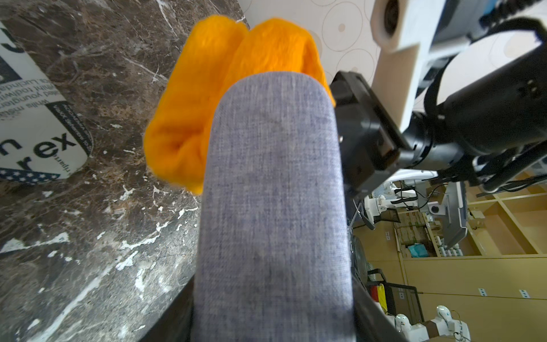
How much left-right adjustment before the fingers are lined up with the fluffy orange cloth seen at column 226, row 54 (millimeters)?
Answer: Close to 29 millimeters left.
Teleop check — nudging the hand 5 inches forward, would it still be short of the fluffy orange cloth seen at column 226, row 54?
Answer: no
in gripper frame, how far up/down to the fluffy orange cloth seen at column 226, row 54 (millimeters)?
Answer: Shift 95 millimeters up.
